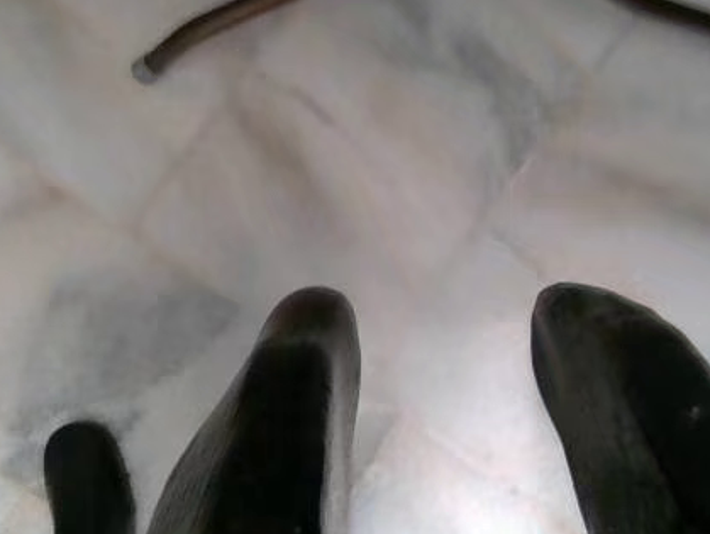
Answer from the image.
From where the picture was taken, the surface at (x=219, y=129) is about 707 mm away.
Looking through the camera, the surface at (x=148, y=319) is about 678 mm away.
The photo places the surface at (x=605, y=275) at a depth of 672 mm.
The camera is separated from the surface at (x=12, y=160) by 713 mm.
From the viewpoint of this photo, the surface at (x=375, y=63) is 711 mm away.
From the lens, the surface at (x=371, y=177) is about 693 mm away.
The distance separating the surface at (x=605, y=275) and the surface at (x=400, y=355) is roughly 218 mm.
